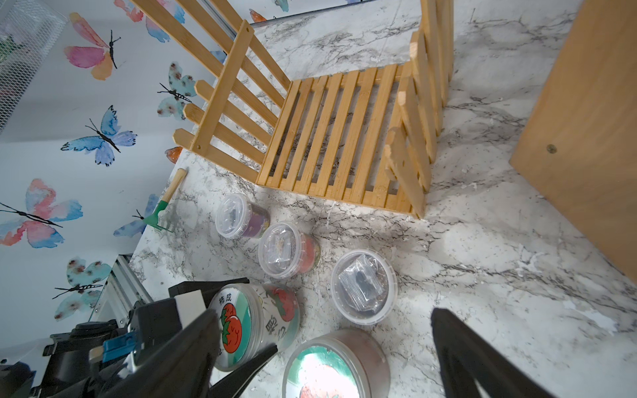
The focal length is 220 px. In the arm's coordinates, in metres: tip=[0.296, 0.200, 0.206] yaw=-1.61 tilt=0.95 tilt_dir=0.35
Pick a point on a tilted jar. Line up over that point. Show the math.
Tilted jar: pixel (253, 320)
Spot straight below the gripper: (391, 308)
Offset right in the image ~ -0.131 m
Offset up in the image ~ -0.012 m
Image right, in the arm's axes = (cos(yaw), sin(yaw)) = (cos(-1.61), sin(-1.61)) = (-0.039, -0.999)
Image up, in the arm's axes = (-sin(yaw), cos(yaw)) = (0.999, -0.039)
Move = offset right * image right + offset up * image up = -0.131 * (-0.039, -0.999) + (-0.012) * (0.999, -0.039) = (-0.007, 0.131) m
Target = tip + move = (0.296, 0.200) + (-0.007, 0.131) = (0.289, 0.331) m
Length of the move = sqrt((-0.007)**2 + 0.131**2) = 0.131 m
Lined up before moving (within 0.02 m)? 0.131 >= 0.02, so no
